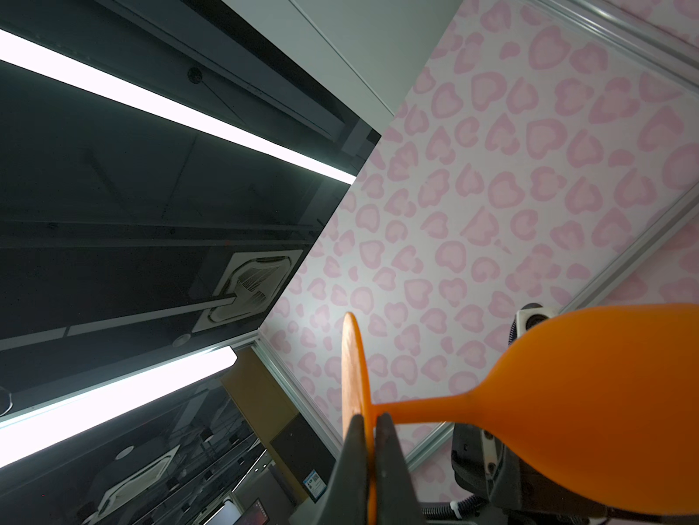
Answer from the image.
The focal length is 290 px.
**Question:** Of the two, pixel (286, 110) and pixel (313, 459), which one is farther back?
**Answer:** Pixel (286, 110), it's more distant.

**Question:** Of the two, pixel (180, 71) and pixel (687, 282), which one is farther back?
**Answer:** Pixel (180, 71), it's more distant.

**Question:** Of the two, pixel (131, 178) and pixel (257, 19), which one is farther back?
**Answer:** Pixel (131, 178), it's more distant.

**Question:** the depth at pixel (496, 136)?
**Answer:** 0.60 meters.

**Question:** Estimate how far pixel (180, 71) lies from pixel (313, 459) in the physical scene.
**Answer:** roughly 2.38 meters

